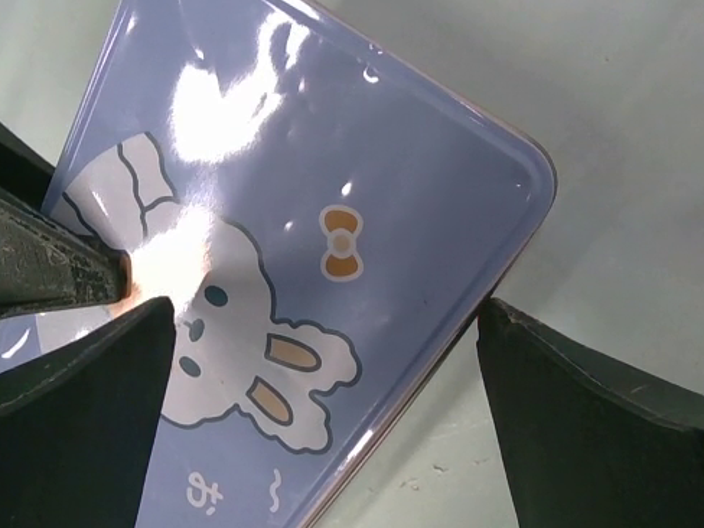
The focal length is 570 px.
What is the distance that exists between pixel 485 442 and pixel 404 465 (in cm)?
3.4

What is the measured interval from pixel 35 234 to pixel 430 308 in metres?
0.10

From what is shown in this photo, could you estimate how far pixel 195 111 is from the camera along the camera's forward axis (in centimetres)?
12.9

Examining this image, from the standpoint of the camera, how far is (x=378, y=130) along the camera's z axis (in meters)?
0.12

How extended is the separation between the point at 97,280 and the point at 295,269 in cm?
5.6

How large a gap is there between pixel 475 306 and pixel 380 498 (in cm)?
12.2

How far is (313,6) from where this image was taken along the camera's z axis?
119mm

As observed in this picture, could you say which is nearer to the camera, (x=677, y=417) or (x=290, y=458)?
(x=677, y=417)

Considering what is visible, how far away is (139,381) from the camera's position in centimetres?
12.2

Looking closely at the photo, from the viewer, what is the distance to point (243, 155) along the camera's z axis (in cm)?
12.9

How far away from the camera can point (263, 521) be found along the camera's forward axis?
0.517ft

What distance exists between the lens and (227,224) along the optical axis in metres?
0.14

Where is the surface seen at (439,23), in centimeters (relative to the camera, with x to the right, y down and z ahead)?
(2.9, -8.1, 18.7)

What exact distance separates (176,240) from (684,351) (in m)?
0.14

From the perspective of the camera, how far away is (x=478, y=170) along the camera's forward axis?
119 mm

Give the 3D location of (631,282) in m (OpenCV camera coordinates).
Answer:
(0.080, 0.005, 0.164)

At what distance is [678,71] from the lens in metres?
0.15

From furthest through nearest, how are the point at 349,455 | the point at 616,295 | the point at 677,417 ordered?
the point at 616,295 > the point at 349,455 > the point at 677,417

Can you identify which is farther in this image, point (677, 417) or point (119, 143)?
point (119, 143)

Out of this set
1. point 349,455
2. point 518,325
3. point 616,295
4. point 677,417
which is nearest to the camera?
point 677,417

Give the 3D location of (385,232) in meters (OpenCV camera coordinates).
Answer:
(0.007, -0.007, 0.128)

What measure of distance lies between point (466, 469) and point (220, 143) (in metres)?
0.14
